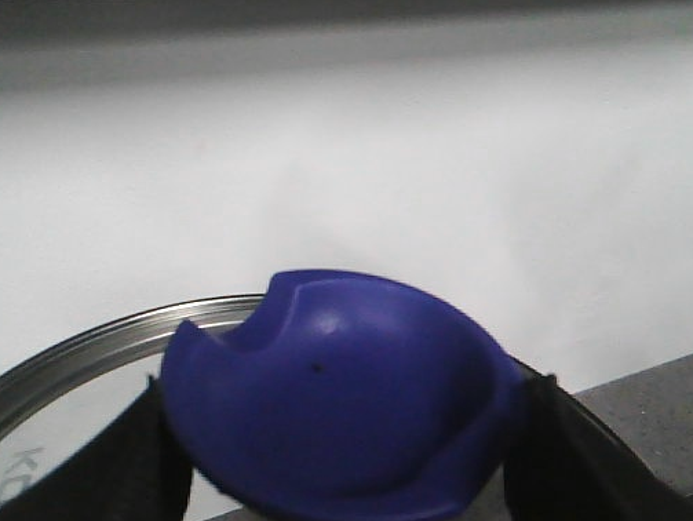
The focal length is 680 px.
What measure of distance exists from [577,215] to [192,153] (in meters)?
0.24

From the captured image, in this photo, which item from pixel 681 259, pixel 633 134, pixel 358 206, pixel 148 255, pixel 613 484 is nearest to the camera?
pixel 613 484

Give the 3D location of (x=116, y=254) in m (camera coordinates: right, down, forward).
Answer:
(-0.100, -0.003, 0.298)

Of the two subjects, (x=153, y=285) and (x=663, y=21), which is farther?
(x=663, y=21)

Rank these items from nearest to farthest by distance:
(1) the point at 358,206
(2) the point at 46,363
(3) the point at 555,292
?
(2) the point at 46,363 < (1) the point at 358,206 < (3) the point at 555,292

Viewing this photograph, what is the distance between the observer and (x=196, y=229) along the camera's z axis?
1.013 ft

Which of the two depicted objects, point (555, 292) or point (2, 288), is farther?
point (555, 292)

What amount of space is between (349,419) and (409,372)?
16 mm

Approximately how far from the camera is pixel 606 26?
0.36m

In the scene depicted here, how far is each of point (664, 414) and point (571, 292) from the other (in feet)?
0.41

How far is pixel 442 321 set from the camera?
0.13m

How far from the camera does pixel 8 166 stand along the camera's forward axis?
0.26 metres

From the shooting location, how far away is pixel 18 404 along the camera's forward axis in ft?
0.55

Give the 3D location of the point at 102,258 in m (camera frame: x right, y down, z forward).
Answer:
(-0.105, -0.001, 0.296)

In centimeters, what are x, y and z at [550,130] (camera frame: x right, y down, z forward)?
(11.3, -7.2, 37.3)

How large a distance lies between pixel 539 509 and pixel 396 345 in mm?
40

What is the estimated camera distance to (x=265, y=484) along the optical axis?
9.3 centimetres

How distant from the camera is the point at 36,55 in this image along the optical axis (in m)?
0.25

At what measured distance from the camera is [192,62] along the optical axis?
0.27 metres

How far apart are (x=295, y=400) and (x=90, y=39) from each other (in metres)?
0.19

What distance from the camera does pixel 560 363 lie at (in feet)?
1.57

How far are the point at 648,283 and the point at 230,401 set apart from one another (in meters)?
0.43

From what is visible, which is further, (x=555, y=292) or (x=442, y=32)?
(x=555, y=292)
